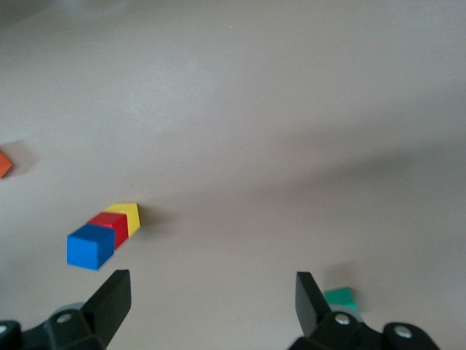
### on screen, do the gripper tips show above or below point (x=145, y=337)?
Above.

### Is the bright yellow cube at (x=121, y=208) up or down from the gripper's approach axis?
Down.

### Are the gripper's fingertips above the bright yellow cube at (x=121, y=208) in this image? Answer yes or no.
No.

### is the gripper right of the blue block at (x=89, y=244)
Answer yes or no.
Yes.

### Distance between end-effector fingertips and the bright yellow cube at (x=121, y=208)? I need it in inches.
Approximately 16.3 inches.

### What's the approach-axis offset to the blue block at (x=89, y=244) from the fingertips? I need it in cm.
Approximately 23.8 centimetres.

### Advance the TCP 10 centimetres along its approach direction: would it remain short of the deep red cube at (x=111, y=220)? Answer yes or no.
Yes.

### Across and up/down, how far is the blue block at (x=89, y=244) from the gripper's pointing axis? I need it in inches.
7.8 inches to the left, 2.7 inches down.

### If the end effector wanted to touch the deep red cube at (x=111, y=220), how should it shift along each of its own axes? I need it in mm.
194 millimetres to the left, 50 millimetres down, 305 millimetres forward.

